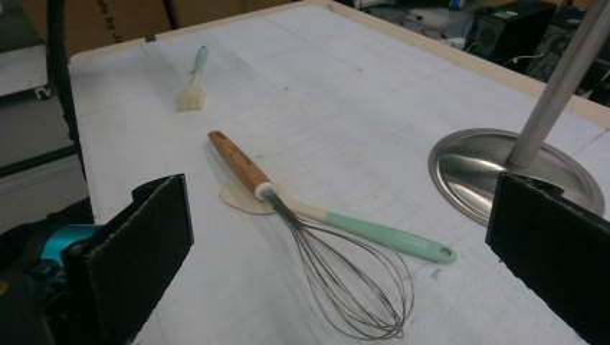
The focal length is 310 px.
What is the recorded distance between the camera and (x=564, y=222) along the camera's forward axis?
0.222 feet

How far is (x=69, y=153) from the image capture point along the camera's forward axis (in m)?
1.329

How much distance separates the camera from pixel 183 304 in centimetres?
22.2

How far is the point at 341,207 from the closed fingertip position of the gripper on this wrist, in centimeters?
17.1

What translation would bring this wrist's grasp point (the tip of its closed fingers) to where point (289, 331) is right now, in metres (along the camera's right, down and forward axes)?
(-0.019, 0.099, 0.094)

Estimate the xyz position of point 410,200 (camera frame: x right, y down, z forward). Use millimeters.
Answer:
(95, 26, 282)

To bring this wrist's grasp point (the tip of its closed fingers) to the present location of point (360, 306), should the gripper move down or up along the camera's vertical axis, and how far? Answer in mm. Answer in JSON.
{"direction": "down", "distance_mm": 87}

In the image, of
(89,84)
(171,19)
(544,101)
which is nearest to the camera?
(544,101)

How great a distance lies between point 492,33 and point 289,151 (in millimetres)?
1550

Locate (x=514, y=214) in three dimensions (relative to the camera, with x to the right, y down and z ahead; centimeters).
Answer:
(5.5, 1.1, 8.2)

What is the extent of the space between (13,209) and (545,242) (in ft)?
5.040

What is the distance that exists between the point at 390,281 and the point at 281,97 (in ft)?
0.925

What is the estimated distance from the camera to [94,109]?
419 millimetres

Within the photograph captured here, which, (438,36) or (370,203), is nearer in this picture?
(370,203)

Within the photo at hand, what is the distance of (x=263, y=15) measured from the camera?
702 millimetres

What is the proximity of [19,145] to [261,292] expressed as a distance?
171.4cm

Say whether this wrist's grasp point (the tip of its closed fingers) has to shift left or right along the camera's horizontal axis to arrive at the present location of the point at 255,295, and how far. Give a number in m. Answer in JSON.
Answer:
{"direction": "left", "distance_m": 0.045}

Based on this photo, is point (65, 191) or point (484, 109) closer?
point (484, 109)

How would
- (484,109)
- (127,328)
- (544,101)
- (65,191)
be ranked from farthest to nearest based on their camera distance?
(65,191), (484,109), (544,101), (127,328)

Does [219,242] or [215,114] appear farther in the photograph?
[215,114]

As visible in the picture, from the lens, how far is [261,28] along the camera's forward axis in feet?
2.010

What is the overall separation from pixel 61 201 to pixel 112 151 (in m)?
1.052

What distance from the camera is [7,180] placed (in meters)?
1.235

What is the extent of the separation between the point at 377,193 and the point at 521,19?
5.261 feet

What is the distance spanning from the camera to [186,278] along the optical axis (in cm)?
23.6

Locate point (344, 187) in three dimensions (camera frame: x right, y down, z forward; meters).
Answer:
(0.037, 0.015, 0.297)

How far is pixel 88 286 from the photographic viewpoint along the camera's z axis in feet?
0.176
